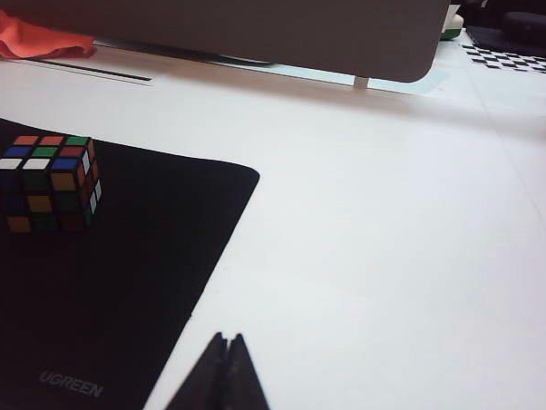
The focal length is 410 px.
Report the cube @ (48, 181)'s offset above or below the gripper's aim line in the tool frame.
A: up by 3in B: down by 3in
B: down by 3in
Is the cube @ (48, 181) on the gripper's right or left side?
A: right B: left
B: left
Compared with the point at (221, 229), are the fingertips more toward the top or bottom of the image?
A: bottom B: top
A: bottom
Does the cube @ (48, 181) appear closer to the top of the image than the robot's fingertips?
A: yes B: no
A: yes
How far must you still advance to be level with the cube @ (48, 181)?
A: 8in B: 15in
A: 8in
